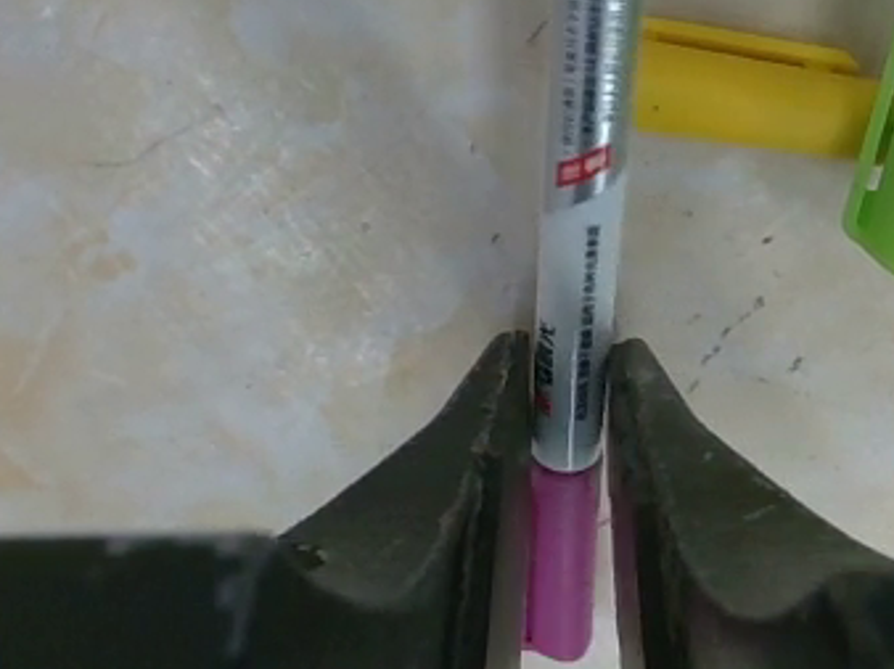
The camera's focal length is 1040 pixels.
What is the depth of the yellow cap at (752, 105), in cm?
13.5
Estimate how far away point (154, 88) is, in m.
0.139
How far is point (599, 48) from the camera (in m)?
0.112
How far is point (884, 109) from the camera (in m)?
0.124
